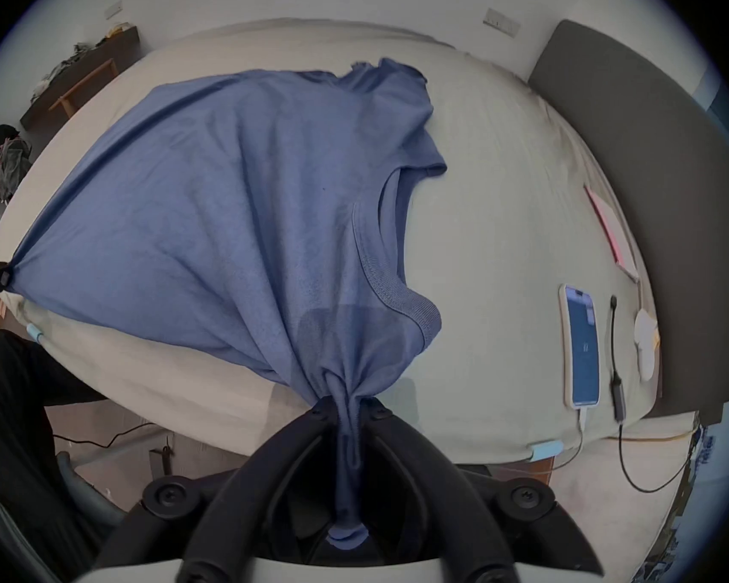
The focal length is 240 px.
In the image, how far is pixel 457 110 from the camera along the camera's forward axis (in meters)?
0.352

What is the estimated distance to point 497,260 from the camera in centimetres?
23.9

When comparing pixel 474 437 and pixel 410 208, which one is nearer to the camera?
pixel 474 437

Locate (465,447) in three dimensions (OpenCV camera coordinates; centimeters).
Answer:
(9.2, 13.7, 17.4)

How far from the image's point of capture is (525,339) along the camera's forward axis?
0.706 feet

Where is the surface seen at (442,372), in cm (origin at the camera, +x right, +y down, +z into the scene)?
(6.6, 6.8, 19.1)

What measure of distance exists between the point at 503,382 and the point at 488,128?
43.1 cm

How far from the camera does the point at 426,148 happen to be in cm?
27.0

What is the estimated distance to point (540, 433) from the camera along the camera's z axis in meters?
0.186

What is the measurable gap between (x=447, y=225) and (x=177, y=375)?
293 millimetres

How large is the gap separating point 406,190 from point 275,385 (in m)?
0.225

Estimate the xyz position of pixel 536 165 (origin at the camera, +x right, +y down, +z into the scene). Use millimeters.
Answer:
(324, -235, 341)

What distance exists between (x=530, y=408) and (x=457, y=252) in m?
0.180

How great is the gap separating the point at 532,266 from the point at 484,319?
0.109 metres

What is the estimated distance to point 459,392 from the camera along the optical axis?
0.187 m

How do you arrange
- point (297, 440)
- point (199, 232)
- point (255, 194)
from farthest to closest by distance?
point (255, 194)
point (199, 232)
point (297, 440)

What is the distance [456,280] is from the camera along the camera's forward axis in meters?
0.222

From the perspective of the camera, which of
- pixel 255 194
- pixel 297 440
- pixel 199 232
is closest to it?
pixel 297 440

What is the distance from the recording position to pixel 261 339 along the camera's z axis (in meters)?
0.142

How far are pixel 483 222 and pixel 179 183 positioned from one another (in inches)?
13.31

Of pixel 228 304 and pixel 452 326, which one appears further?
pixel 452 326

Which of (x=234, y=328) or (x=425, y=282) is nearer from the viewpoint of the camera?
(x=234, y=328)

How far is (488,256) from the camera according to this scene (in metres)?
0.238
